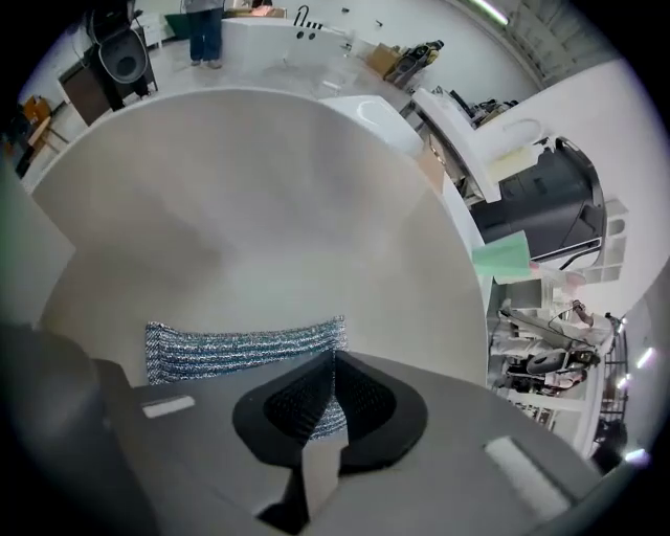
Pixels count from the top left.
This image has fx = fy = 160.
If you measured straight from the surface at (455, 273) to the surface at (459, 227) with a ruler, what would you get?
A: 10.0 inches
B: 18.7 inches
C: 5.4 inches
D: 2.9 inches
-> C
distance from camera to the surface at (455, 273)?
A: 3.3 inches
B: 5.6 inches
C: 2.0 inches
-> B
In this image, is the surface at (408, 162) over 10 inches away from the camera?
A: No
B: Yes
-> A
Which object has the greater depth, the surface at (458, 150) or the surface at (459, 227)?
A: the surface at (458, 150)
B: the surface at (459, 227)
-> A
